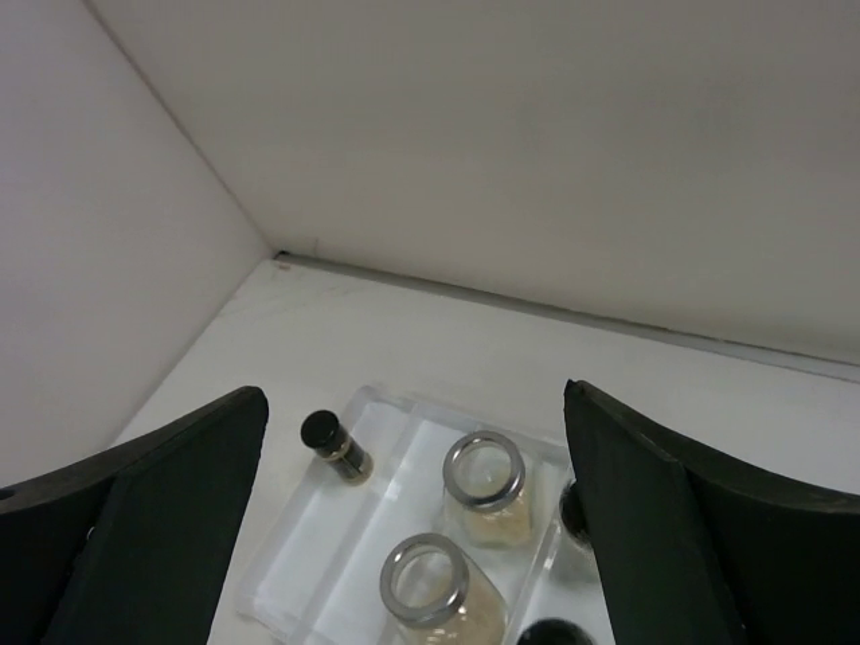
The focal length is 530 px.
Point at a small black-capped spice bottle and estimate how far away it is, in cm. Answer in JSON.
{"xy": [327, 437], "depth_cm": 50.9}
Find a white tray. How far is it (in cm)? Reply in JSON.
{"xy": [309, 585], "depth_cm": 53.4}
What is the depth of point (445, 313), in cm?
70.5
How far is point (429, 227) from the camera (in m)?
0.666
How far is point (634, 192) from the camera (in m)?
0.486
